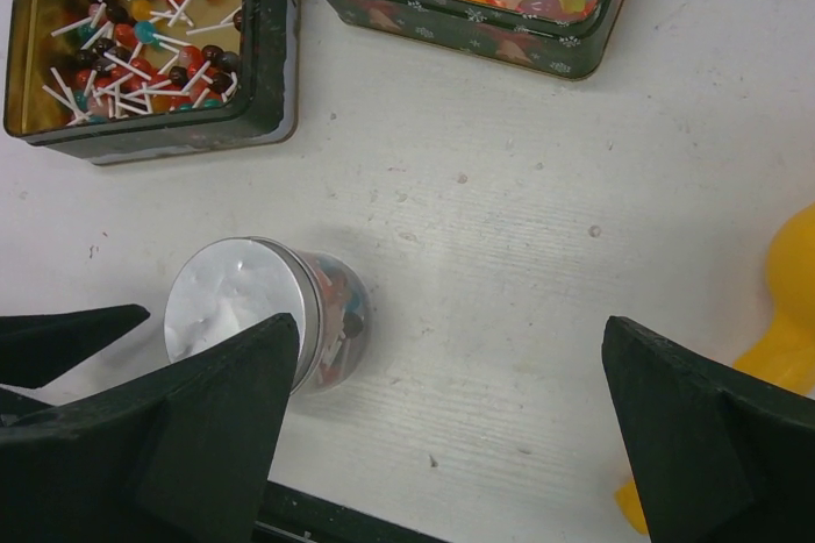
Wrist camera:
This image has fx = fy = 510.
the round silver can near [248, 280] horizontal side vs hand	Left
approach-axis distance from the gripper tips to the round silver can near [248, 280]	0.06 metres
